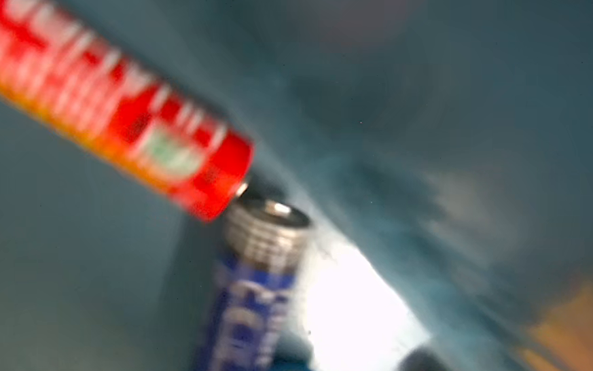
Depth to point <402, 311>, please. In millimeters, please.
88 millimeters
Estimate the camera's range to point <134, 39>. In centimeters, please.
6.5 centimeters
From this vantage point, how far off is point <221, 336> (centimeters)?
7.2 centimeters
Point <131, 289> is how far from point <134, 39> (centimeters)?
3.8 centimeters
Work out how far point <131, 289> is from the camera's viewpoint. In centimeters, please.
7.5 centimeters
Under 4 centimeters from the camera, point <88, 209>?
No
